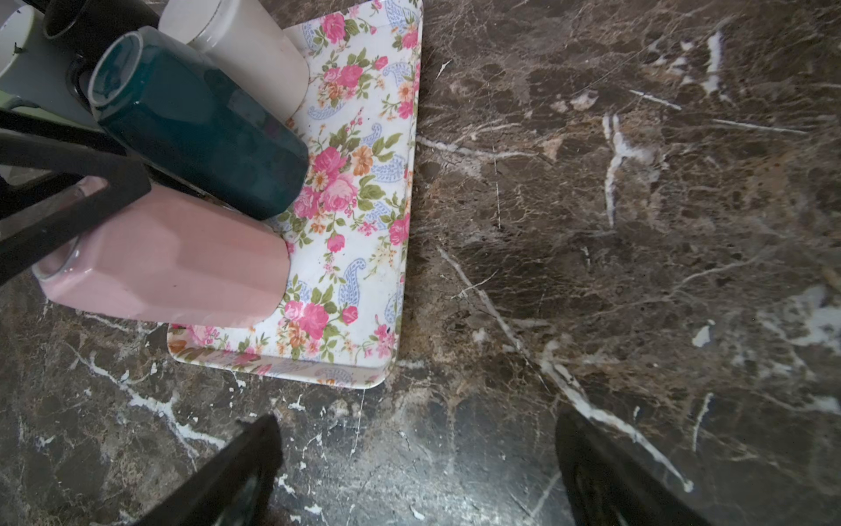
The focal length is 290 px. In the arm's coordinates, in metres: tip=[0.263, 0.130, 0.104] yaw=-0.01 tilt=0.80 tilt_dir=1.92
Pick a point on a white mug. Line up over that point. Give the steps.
White mug: pixel (229, 30)
Spot straight below the gripper: (469, 390)
Gap right in the picture ≈ -0.145 m
Gap up in the picture ≈ 0.229 m
Picture right, in the arm's axes = (cos(yaw), sin(yaw)) = (cos(-0.01), sin(-0.01)) = (1.000, -0.010)
Picture up, in the arm's axes = (-sin(yaw), cos(yaw)) = (0.010, 1.000)
Move = gap right × picture right + gap up × picture up = -0.145 × (1.000, -0.010) + 0.229 × (0.010, 1.000) = (-0.143, 0.230) m
Goal = tip + move = (0.263, 0.130) + (-0.143, 0.230) = (0.120, 0.360) m
Length of the move = √((-0.143)² + 0.230²) = 0.271 m
Already lined up (within 0.02 m)? 0.271 ≥ 0.02, so no
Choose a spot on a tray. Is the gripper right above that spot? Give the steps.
Tray: pixel (328, 338)
Spot straight below the gripper: (469, 390)
Gap right in the picture ≈ -0.100 m
Gap up in the picture ≈ 0.030 m
Picture right, in the arm's axes = (cos(yaw), sin(yaw)) = (cos(-0.01), sin(-0.01)) = (1.000, -0.010)
Picture up, in the arm's axes = (-sin(yaw), cos(yaw)) = (0.010, 1.000)
Move = gap right × picture right + gap up × picture up = -0.100 × (1.000, -0.010) + 0.030 × (0.010, 1.000) = (-0.100, 0.031) m
Goal = tip + move = (0.263, 0.130) + (-0.100, 0.031) = (0.163, 0.161) m
Length of the move = √((-0.100)² + 0.031²) = 0.105 m
Lined up (within 0.02 m)? 0.105 ≥ 0.02, so no
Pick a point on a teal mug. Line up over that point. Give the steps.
Teal mug: pixel (167, 104)
Spot straight below the gripper: (469, 390)
Gap right in the picture ≈ -0.144 m
Gap up in the picture ≈ 0.148 m
Picture right, in the arm's axes = (cos(yaw), sin(yaw)) = (cos(-0.01), sin(-0.01)) = (1.000, -0.010)
Picture up, in the arm's axes = (-sin(yaw), cos(yaw)) = (0.010, 1.000)
Move = gap right × picture right + gap up × picture up = -0.144 × (1.000, -0.010) + 0.148 × (0.010, 1.000) = (-0.143, 0.149) m
Goal = tip + move = (0.263, 0.130) + (-0.143, 0.149) = (0.120, 0.279) m
Length of the move = √((-0.143)² + 0.149²) = 0.207 m
Already lined up (within 0.02 m)? 0.207 ≥ 0.02, so no
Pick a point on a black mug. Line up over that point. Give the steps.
Black mug: pixel (83, 24)
Spot straight below the gripper: (469, 390)
Gap right in the picture ≈ -0.309 m
Gap up in the picture ≈ 0.282 m
Picture right, in the arm's axes = (cos(yaw), sin(yaw)) = (cos(-0.01), sin(-0.01)) = (1.000, -0.010)
Picture up, in the arm's axes = (-sin(yaw), cos(yaw)) = (0.010, 1.000)
Move = gap right × picture right + gap up × picture up = -0.309 × (1.000, -0.010) + 0.282 × (0.010, 1.000) = (-0.306, 0.285) m
Goal = tip + move = (0.263, 0.130) + (-0.306, 0.285) = (-0.043, 0.415) m
Length of the move = √((-0.306)² + 0.285²) = 0.418 m
Already lined up (within 0.02 m)? 0.418 ≥ 0.02, so no
